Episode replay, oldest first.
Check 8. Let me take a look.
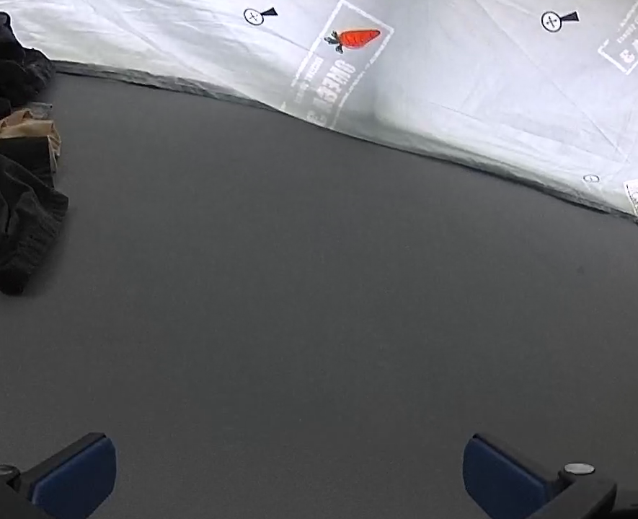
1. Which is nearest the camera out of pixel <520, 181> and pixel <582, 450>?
pixel <582, 450>
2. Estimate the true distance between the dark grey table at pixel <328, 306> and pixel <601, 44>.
about 53.2 cm
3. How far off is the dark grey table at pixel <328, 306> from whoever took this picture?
about 53.2 cm
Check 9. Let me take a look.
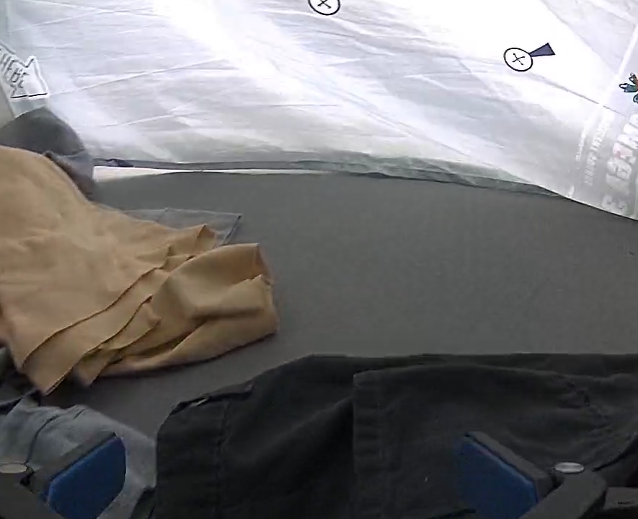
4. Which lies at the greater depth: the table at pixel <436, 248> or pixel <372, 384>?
the table at pixel <436, 248>
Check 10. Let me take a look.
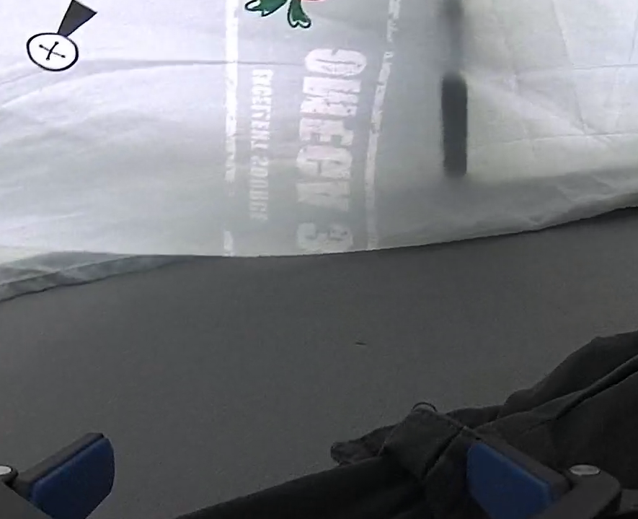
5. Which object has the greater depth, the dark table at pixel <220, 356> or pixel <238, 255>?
pixel <238, 255>
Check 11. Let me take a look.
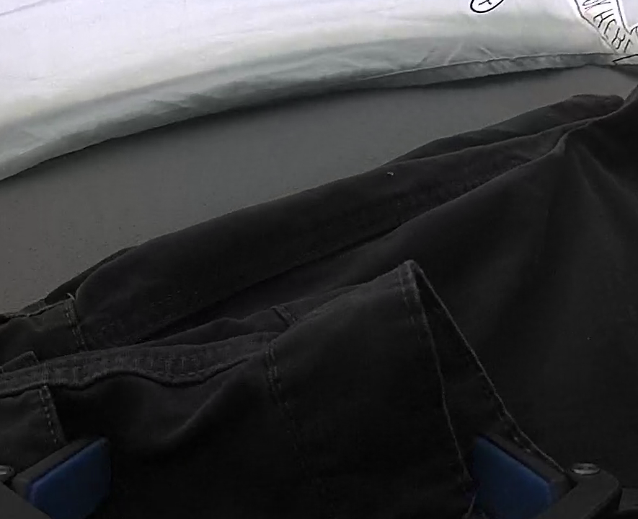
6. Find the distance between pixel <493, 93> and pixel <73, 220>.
about 26.5 cm
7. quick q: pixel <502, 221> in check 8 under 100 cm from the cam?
yes
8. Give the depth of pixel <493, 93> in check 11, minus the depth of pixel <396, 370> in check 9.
4.9 cm
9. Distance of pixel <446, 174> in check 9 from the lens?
about 55.7 cm
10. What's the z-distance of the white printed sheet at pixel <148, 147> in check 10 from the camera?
about 26.9 cm
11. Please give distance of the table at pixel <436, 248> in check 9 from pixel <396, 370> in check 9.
about 20.3 cm
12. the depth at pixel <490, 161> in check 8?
about 81.2 cm
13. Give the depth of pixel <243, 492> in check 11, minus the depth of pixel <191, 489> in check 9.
-12.0 cm
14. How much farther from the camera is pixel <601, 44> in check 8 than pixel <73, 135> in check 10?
37.6 cm
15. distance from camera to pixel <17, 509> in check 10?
about 7.2 cm
